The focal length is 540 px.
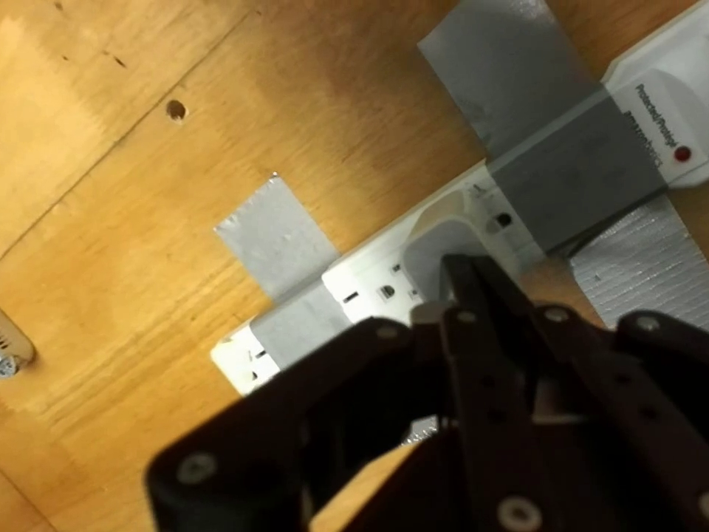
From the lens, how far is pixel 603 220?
190 mm

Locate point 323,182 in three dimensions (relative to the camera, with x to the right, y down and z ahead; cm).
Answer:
(-1.4, -3.8, 25.2)

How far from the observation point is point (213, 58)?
24.8 centimetres

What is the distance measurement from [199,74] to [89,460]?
27.0 centimetres

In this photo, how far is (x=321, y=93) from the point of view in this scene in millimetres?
238

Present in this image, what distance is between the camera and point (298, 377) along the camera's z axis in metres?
0.104

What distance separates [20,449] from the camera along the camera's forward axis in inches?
15.47

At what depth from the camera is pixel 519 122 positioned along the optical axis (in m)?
0.214

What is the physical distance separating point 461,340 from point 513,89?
0.136 metres

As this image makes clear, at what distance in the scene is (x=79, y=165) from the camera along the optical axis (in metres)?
0.293

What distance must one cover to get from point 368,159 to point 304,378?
0.504 feet

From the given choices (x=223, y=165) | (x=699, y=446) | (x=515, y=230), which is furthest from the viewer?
(x=223, y=165)

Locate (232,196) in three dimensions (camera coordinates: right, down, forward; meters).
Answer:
(-0.059, -0.034, 0.270)

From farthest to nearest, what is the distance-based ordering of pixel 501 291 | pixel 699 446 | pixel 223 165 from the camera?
pixel 223 165 > pixel 501 291 > pixel 699 446

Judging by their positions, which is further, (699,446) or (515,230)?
(515,230)

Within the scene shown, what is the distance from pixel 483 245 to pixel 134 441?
0.282 m

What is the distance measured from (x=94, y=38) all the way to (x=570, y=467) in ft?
0.904

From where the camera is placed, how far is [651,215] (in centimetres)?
20.8

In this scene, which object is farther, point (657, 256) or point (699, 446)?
point (657, 256)

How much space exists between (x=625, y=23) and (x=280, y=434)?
0.617 ft

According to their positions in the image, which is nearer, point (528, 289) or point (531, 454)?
point (531, 454)

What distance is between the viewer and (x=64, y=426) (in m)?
0.370

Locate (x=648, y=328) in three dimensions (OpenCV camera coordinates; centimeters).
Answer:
(6.5, 1.4, 11.6)
